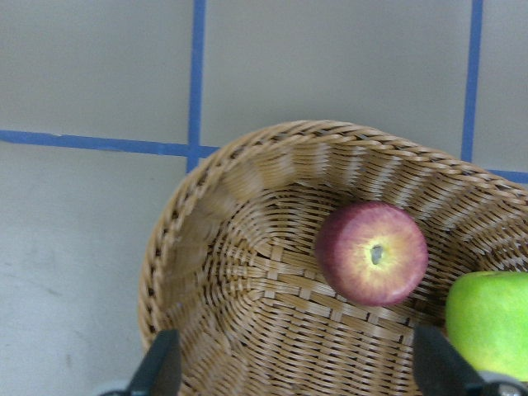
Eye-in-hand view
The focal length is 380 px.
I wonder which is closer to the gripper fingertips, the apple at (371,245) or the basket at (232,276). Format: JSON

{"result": "apple"}

